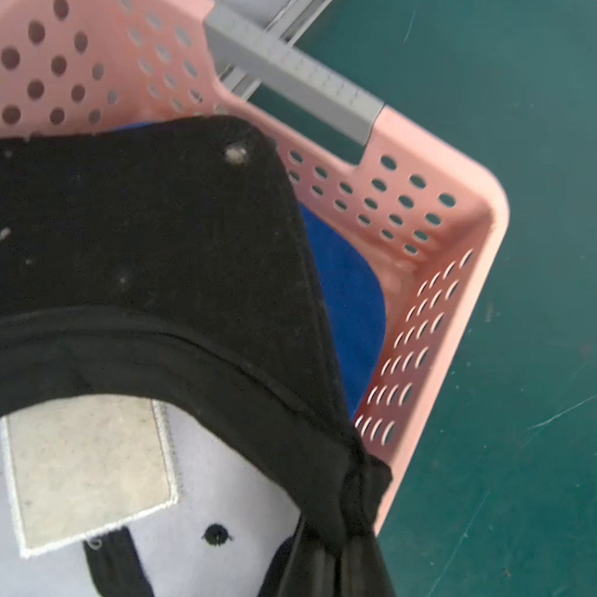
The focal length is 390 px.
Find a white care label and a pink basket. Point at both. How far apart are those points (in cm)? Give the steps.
White care label: pixel (86, 448), depth ≈ 13.5 cm
Pink basket: pixel (83, 53), depth ≈ 17.9 cm
Difference in the image plane ≈ 15.7 cm
Depth difference = 17.9 − 13.5 = 4.4 cm
Distance = √(difference in the image plane² + depth difference²) = √(15.7² + 4.4²) = 16.3 cm
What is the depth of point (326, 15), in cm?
26.6
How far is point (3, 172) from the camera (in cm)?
14.5
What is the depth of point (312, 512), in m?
0.084
